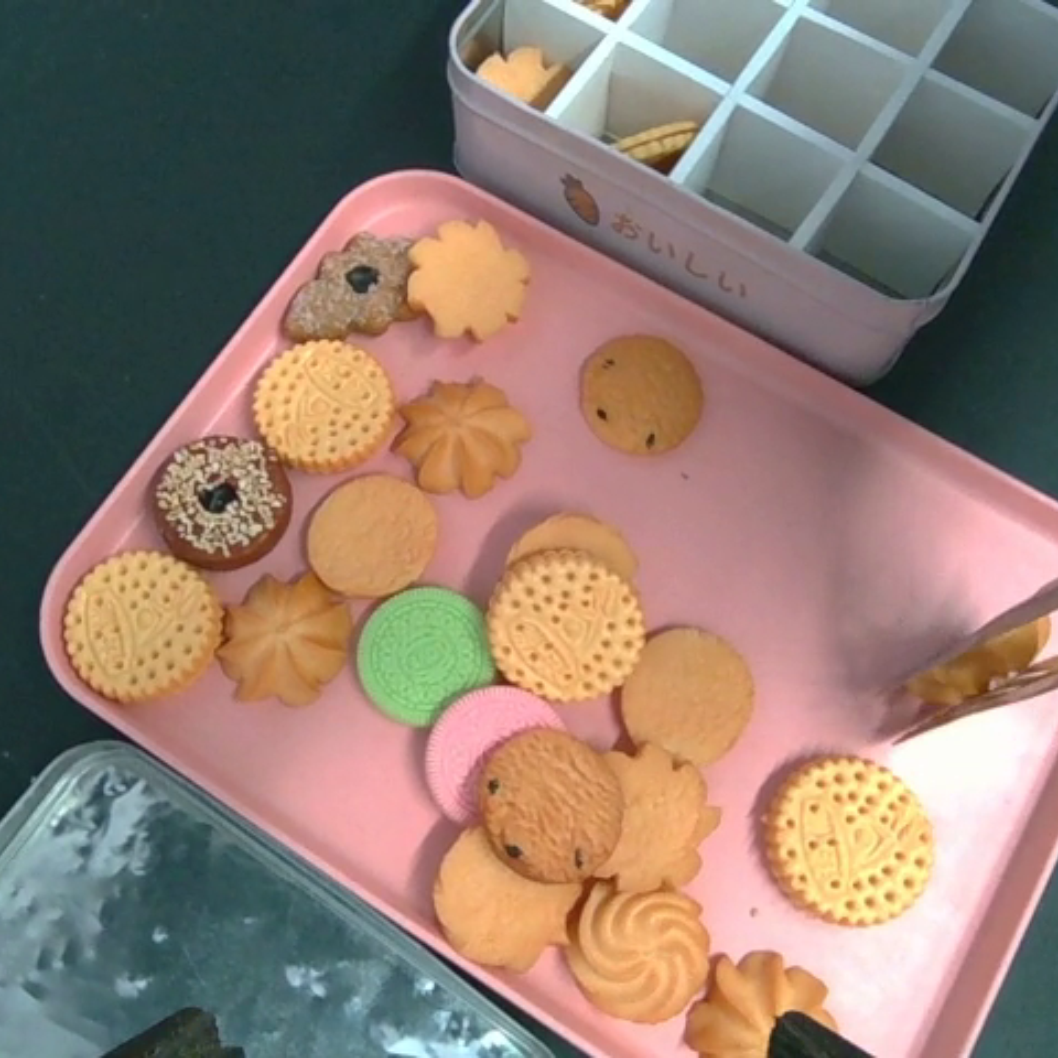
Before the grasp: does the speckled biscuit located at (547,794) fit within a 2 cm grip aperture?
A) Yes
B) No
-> B) No
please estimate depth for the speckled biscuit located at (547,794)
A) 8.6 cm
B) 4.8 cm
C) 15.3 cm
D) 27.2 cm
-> D) 27.2 cm
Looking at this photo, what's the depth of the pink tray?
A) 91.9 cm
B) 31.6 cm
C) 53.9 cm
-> B) 31.6 cm
